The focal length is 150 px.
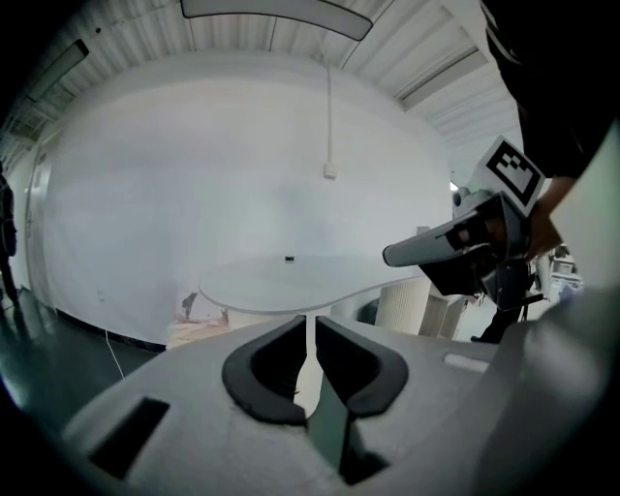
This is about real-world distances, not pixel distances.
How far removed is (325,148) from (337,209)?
440mm

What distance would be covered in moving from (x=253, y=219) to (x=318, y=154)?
605 millimetres

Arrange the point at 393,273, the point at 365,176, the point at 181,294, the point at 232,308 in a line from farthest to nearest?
1. the point at 365,176
2. the point at 181,294
3. the point at 393,273
4. the point at 232,308

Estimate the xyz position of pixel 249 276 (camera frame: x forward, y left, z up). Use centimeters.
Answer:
(46.6, 20.0, -10.4)

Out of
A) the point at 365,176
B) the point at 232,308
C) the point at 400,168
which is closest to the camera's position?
the point at 232,308

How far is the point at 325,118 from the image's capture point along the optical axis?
0.878 m

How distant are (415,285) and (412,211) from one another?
2.934ft

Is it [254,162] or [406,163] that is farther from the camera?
[406,163]

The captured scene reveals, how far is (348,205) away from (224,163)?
0.839 metres

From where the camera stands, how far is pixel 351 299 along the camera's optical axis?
1.047m

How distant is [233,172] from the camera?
74.3 centimetres

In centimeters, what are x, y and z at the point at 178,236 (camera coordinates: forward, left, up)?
(67.5, 74.7, 5.1)

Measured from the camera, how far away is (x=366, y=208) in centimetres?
103.4

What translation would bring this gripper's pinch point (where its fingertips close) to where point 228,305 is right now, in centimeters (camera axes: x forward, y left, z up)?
(16.1, 17.7, -7.3)

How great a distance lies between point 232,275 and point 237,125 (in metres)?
0.915

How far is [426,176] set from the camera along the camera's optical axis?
127.4cm

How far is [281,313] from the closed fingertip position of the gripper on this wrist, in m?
0.193

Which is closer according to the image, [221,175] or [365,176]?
[221,175]

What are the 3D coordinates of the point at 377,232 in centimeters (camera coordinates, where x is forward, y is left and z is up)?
(108.1, -53.6, 10.0)

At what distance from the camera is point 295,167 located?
85.1cm

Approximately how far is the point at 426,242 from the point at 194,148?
3.683ft

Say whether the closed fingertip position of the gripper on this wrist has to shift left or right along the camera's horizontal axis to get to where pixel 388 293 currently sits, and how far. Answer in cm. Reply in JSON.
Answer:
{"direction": "right", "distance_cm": 43.6}

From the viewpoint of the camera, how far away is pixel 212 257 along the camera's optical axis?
0.747 meters

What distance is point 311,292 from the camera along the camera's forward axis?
1.223ft

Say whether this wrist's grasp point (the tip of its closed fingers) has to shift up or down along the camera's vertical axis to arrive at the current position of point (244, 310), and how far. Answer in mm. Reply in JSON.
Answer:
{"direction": "down", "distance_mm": 77}

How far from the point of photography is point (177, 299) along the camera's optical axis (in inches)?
24.45

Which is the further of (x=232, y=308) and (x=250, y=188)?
(x=250, y=188)
